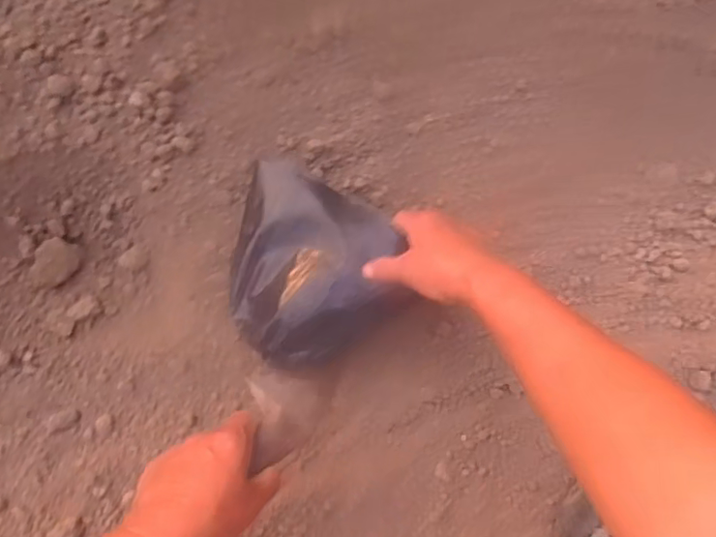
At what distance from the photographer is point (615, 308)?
0.55 m

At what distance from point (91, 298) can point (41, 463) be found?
0.613 feet

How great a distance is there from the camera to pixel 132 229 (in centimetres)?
59.4

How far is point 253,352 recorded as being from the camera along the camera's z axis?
20.02 inches

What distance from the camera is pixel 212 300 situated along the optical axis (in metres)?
0.57

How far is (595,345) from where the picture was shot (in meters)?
0.30

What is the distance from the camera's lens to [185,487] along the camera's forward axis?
35.4cm

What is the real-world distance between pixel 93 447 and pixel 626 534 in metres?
0.54

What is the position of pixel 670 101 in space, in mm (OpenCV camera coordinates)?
(311, -167, 541)

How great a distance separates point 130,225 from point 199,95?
16.4 cm

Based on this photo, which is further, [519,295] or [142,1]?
[142,1]

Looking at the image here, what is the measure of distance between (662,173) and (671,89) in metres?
0.08

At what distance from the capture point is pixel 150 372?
60.1cm

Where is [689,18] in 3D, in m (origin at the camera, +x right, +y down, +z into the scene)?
(0.320, -0.241, 0.524)

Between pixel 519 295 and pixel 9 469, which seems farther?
pixel 9 469

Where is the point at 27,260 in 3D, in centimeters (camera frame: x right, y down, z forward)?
(-34.2, -0.8, 57.8)

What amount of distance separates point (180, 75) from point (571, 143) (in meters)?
0.39

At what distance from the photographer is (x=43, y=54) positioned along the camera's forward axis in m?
0.52

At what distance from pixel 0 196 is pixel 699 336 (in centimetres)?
70.2

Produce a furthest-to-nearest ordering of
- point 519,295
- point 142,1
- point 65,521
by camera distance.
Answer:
point 65,521
point 142,1
point 519,295

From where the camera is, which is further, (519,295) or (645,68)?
(645,68)

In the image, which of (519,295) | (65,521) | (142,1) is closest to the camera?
(519,295)

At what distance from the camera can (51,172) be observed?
557mm
